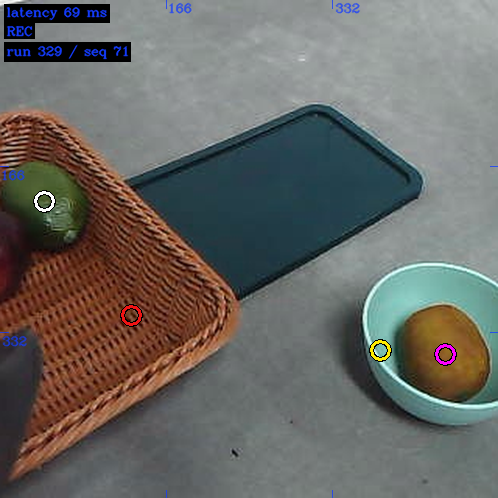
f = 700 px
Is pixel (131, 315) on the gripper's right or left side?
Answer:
left
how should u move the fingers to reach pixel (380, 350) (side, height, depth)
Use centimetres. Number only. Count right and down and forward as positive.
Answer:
5.3, 22.4, 32.5
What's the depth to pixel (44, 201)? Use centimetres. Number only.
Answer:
52.3
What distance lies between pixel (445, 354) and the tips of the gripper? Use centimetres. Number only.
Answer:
37.7
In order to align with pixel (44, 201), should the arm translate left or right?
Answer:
left
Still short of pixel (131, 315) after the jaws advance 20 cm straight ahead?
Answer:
yes
